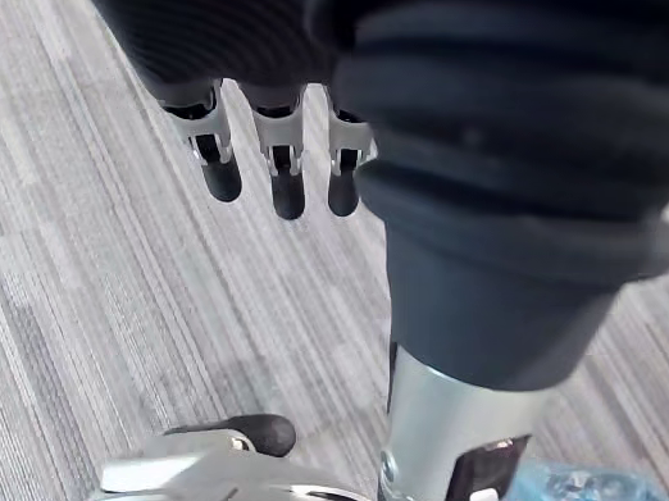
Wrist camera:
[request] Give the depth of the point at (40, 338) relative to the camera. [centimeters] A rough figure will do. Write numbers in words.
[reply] fifty-three centimetres
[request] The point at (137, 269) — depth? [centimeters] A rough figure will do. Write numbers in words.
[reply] fifty-nine centimetres
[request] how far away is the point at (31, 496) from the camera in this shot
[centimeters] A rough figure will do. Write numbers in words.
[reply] forty-eight centimetres
